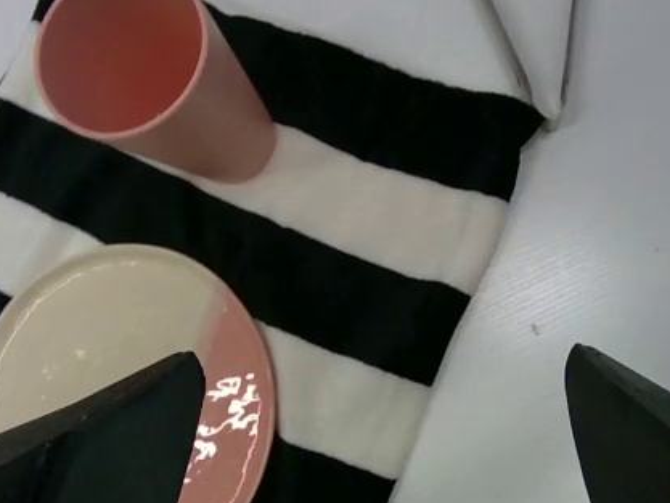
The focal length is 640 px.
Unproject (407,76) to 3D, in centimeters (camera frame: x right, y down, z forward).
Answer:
(4.5, -10.7, 39.3)

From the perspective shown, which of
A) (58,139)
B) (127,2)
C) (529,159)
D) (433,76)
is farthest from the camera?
(58,139)

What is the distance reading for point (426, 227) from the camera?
378 millimetres

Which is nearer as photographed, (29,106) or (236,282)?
(236,282)

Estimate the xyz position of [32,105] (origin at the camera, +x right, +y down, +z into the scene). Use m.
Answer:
(-0.207, -0.100, 0.467)

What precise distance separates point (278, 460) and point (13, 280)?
21.9 centimetres

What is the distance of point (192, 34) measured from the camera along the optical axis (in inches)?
13.69

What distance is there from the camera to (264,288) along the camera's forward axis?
395 millimetres

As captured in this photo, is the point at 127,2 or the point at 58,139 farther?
the point at 58,139

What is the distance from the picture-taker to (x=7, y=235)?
453 millimetres

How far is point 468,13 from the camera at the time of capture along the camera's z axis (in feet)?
1.329

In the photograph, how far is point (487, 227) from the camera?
0.366 meters

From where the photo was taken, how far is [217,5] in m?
0.454

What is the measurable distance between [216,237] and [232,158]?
0.058 metres

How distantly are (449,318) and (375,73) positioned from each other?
158 millimetres

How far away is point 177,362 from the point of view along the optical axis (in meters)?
0.139

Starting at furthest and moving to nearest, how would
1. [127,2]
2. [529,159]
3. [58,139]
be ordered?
[58,139], [529,159], [127,2]

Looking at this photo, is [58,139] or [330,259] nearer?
[330,259]

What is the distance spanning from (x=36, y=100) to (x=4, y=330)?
16.0 cm

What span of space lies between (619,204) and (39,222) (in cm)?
37.4

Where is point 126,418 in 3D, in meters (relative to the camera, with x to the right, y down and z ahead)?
(-0.036, 0.029, 0.112)

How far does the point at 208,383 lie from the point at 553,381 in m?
0.205

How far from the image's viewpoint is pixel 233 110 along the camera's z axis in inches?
13.60
